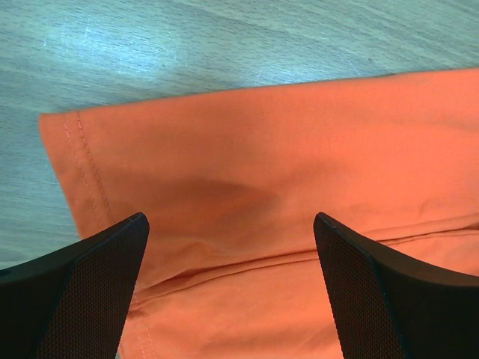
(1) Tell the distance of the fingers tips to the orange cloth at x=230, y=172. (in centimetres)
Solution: 3.3 cm
